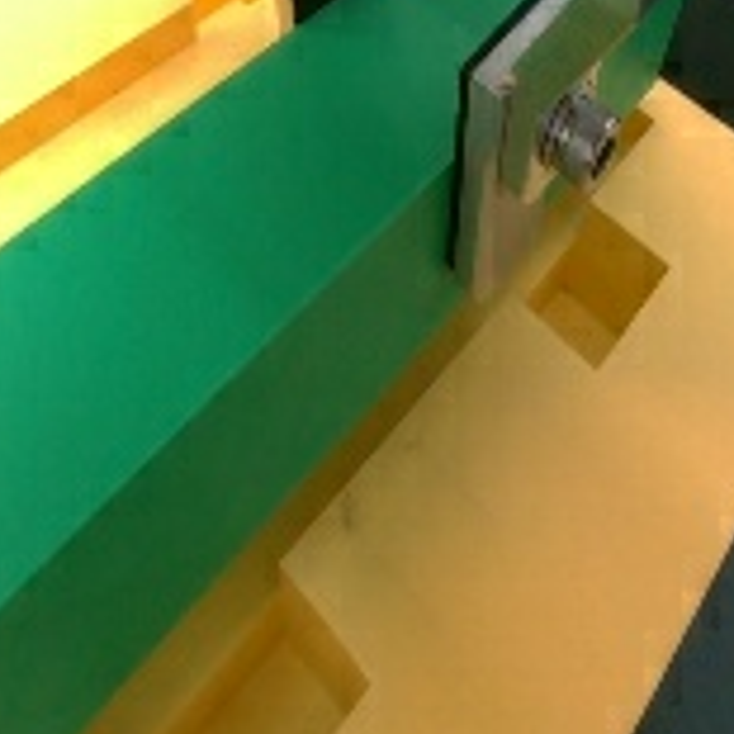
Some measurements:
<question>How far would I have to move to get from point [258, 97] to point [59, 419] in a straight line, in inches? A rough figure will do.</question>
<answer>2 in</answer>
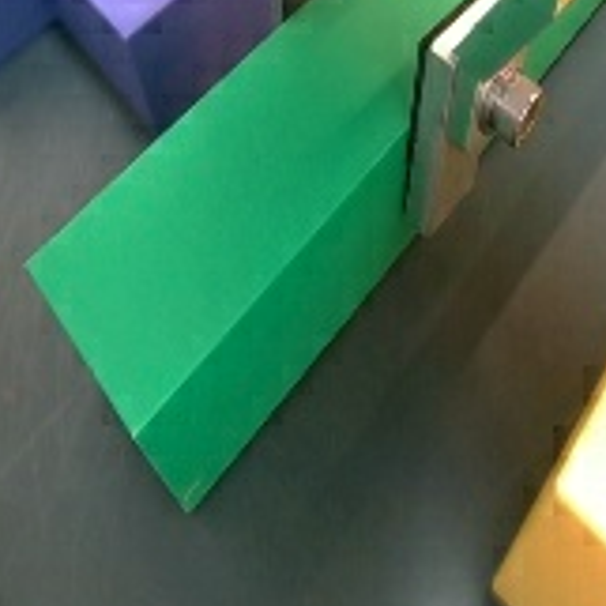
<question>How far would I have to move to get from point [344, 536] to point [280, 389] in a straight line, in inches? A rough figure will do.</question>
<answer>1 in</answer>
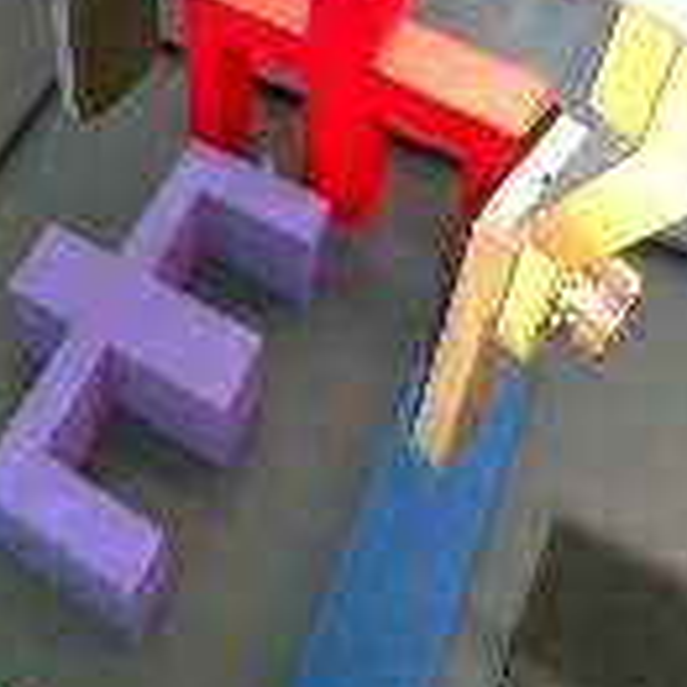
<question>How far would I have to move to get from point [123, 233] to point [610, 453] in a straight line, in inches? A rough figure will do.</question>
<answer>9 in</answer>
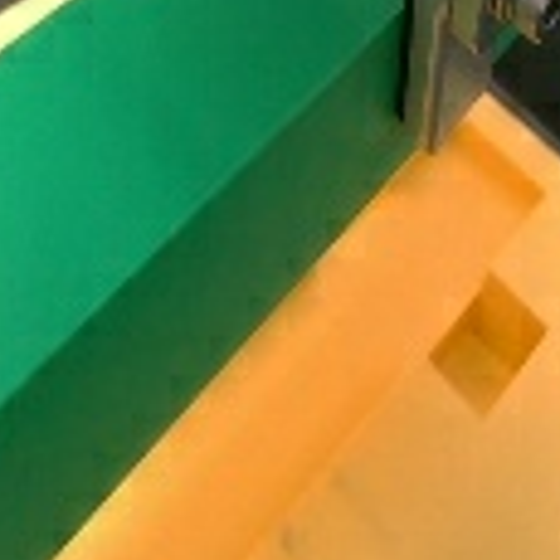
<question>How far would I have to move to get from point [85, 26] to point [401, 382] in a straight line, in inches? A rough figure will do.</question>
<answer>5 in</answer>
